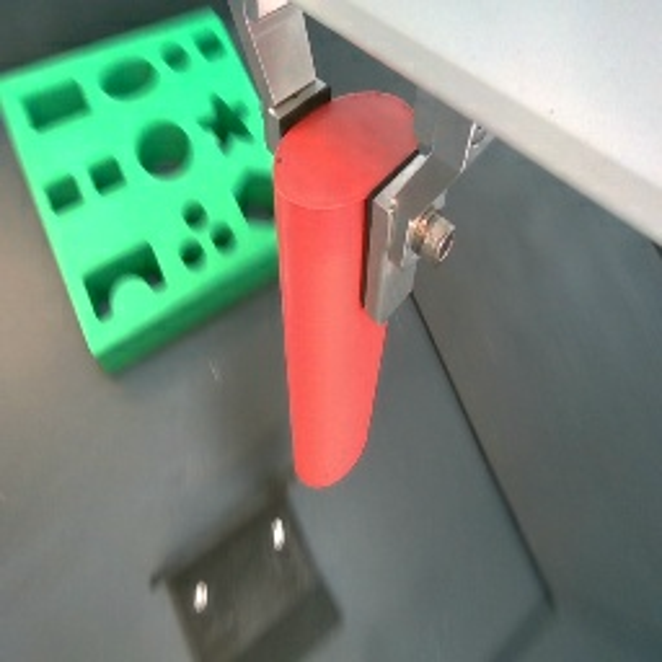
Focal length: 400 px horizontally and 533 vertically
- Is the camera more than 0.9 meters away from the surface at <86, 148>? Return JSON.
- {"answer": false}
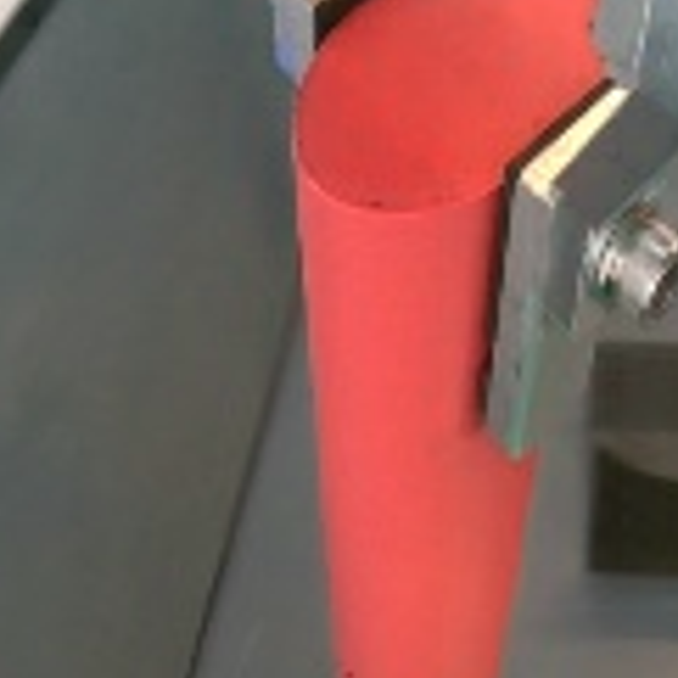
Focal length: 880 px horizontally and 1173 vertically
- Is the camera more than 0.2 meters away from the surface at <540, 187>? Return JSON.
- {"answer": false}
